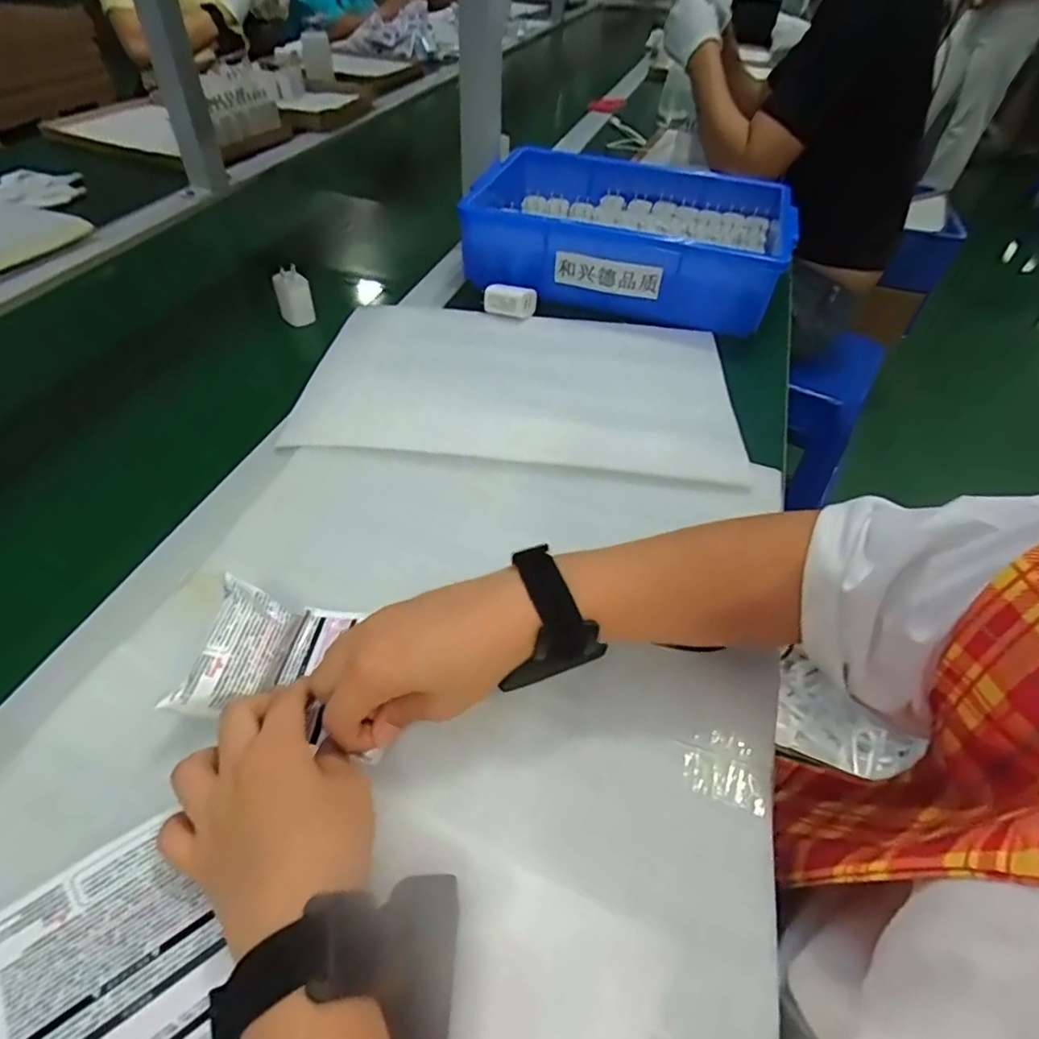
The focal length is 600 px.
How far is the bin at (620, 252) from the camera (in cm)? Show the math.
Endpoints: (459, 214), (790, 265)
True size ≈ 41.2 cm
Size in pixels = √((790 − 459)² + (265 − 214)²) = 335 px
Distance from the camera = focal length × true size / size in pixels = 600 × 41.2 / 335 = 73.8 cm
